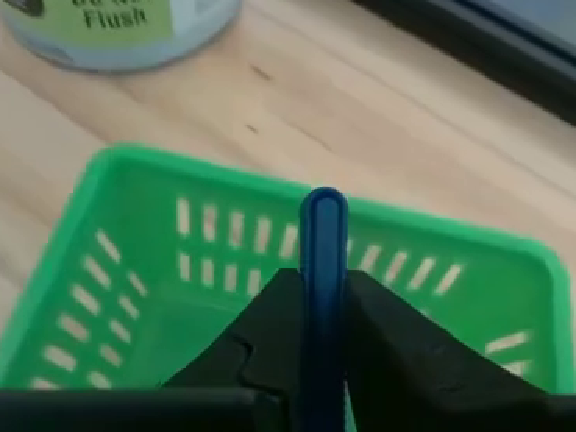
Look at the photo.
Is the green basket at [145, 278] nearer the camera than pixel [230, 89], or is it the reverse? The green basket at [145, 278].
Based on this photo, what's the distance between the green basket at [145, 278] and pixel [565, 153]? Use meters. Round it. ~0.17m.
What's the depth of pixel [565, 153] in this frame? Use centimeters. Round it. ~21cm.
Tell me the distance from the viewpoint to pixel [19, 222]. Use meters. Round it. ~0.17m.
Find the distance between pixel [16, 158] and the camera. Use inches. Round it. ~7in.
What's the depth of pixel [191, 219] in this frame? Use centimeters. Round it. ~14cm.
